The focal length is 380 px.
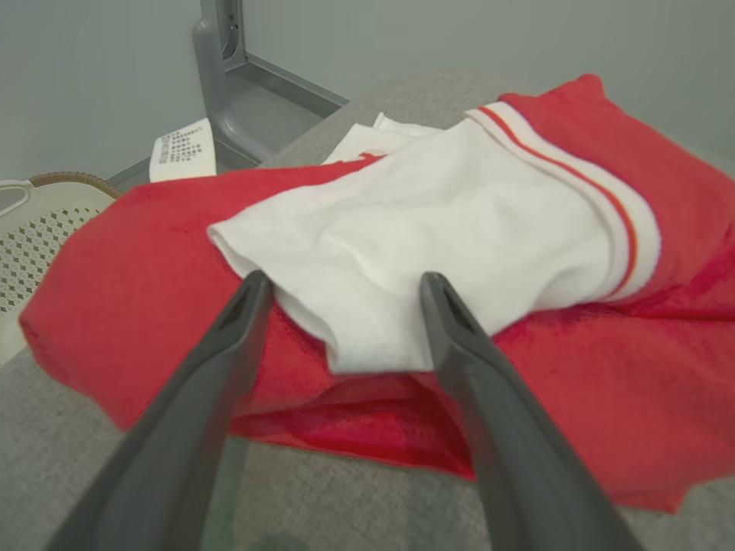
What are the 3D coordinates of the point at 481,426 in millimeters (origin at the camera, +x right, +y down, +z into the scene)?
(21, 27, 71)

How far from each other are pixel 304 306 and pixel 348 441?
4.4cm

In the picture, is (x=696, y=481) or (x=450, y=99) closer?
(x=696, y=481)

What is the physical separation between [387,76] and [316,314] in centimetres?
69.9

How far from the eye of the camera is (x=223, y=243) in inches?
4.45

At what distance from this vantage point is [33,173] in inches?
16.22

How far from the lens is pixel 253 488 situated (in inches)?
3.98

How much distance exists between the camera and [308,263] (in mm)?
102

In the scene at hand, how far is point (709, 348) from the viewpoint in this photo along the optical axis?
0.343ft

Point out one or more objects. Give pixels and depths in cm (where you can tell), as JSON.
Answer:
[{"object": "grey metal frame leg", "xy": [227, 76]}, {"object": "garment", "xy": [609, 336], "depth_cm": 10.4}]

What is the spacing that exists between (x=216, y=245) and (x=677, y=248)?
0.129 meters

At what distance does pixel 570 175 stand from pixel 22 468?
0.607 feet

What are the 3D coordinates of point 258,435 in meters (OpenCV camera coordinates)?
(-0.031, 0.046, 0.107)

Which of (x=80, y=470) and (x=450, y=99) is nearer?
(x=80, y=470)

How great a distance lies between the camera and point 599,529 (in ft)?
0.174

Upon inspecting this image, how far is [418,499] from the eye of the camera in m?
0.105

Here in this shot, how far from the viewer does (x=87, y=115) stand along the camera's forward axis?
432 millimetres

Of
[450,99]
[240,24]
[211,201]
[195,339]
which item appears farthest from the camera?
[240,24]
